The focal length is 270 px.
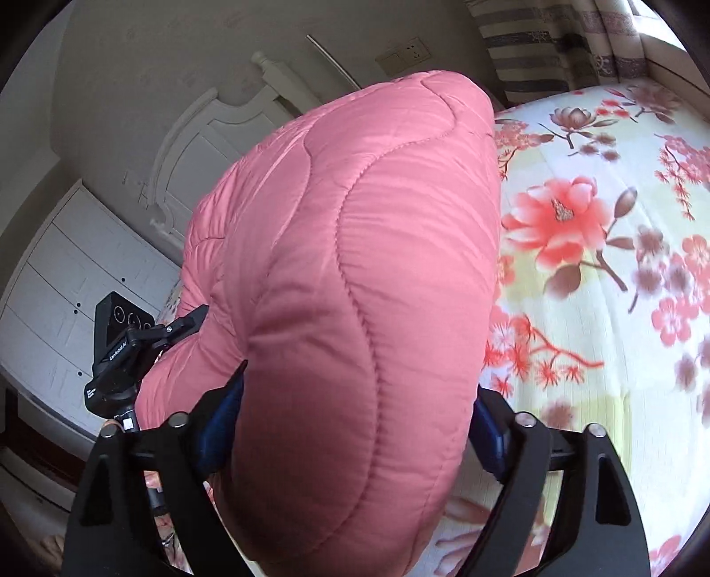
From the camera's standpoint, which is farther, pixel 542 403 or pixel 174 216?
pixel 174 216

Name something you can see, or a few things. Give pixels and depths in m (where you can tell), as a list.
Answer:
- white headboard (209,147): 1.042 m
- floral bed sheet (599,266)

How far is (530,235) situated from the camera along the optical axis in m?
0.130

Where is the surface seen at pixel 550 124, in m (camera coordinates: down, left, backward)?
(-0.161, -0.184, -0.172)

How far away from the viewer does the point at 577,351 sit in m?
0.085

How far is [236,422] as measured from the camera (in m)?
0.075

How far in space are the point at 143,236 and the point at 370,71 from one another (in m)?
2.190

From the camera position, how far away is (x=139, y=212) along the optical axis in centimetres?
153.9

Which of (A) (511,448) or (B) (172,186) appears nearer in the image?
(A) (511,448)

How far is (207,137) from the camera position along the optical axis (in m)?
0.997

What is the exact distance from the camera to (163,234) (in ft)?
5.570

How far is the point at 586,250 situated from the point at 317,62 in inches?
41.05

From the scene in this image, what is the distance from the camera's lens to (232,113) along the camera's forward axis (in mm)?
887

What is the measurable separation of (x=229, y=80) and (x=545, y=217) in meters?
1.213

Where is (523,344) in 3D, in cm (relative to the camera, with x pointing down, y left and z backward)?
(2.3, -7.5, -10.5)

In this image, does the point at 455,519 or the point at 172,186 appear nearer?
the point at 455,519

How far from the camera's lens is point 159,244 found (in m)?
1.831
